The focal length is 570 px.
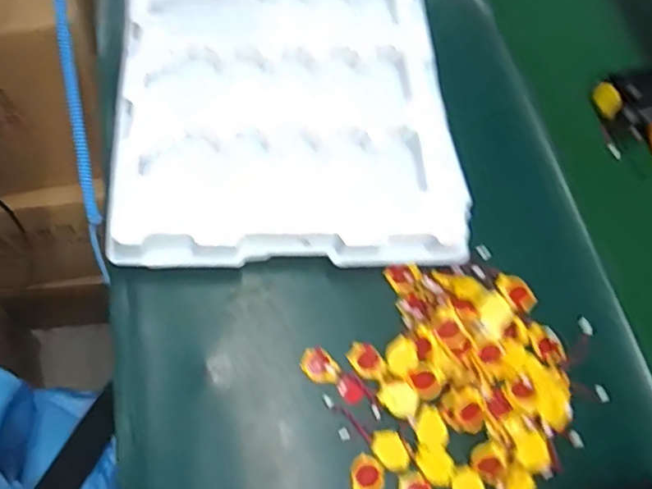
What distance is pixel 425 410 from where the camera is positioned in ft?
1.321

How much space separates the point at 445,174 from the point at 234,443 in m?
0.238

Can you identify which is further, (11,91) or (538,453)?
(11,91)

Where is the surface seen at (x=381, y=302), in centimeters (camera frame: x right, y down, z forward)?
(3.8, 4.1, 42.9)

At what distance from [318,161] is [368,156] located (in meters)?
0.037

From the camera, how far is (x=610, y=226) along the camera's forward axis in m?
0.767

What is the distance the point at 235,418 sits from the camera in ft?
1.267

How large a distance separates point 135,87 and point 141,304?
167 mm

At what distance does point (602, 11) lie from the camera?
77.2 cm

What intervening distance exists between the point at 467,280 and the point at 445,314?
0.033 m

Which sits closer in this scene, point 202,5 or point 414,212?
point 414,212

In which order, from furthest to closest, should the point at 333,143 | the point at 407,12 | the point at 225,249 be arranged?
the point at 407,12, the point at 333,143, the point at 225,249

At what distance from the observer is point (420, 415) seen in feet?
1.318

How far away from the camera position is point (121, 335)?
15.40 inches

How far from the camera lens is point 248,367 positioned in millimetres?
400

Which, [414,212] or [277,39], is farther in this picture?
[277,39]

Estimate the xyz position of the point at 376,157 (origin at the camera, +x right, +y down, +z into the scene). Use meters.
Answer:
(0.036, -0.066, 0.431)

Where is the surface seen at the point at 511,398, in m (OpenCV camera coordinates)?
(0.119, 0.100, 0.413)

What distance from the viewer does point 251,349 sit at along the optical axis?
0.405m

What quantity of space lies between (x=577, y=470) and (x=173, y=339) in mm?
275

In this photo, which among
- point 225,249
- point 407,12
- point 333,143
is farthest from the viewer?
point 407,12

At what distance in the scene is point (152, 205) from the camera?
0.385 meters

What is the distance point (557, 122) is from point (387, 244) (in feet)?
1.673
